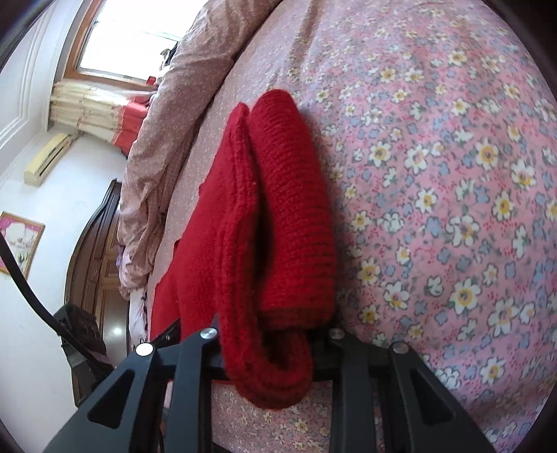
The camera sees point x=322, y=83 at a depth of 4.6 inches.
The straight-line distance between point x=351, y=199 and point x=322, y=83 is 3.6 inches.
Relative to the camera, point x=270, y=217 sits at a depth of 3.9 inches.
